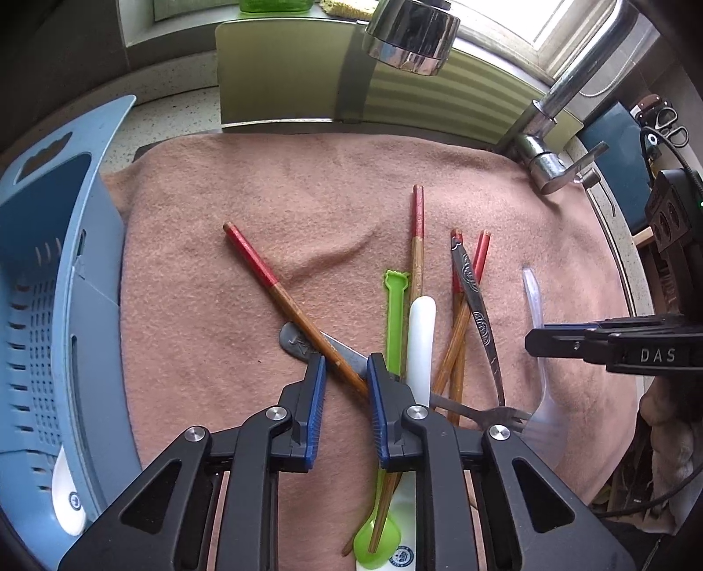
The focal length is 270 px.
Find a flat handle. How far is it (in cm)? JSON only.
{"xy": [393, 316], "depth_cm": 14.3}
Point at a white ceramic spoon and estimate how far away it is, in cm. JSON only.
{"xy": [421, 333], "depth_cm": 11.8}
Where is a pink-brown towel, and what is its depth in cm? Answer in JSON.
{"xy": [263, 211], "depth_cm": 14.8}
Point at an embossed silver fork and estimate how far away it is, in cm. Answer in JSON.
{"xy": [476, 316], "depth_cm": 14.1}
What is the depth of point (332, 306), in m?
0.14
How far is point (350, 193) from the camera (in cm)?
16.4
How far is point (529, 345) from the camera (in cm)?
14.6
